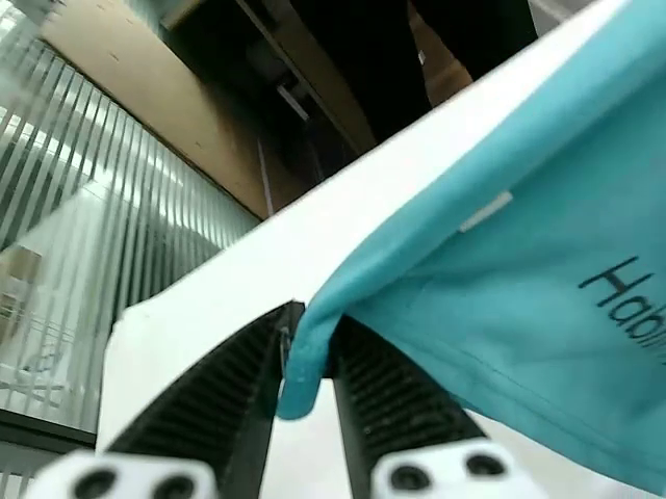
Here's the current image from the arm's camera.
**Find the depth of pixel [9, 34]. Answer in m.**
1.075m

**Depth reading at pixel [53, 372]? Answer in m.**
0.721m

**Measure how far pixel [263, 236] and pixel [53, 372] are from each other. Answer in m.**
0.392m

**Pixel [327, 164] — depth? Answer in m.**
2.093m

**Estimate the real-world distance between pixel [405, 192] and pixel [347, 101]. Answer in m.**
1.231m

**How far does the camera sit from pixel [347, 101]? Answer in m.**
1.689m

